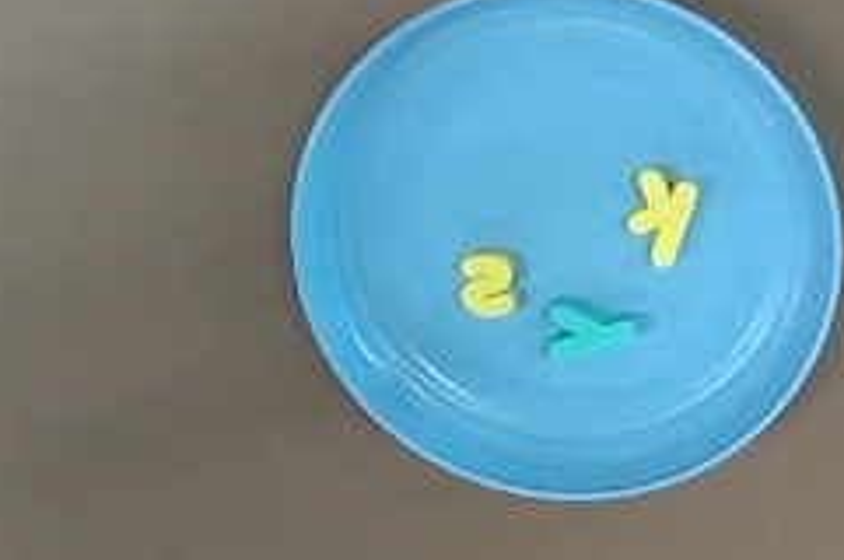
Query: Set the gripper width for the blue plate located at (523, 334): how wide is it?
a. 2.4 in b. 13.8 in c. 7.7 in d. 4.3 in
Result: c
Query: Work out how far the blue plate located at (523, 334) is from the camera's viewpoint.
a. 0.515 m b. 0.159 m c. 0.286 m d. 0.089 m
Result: a
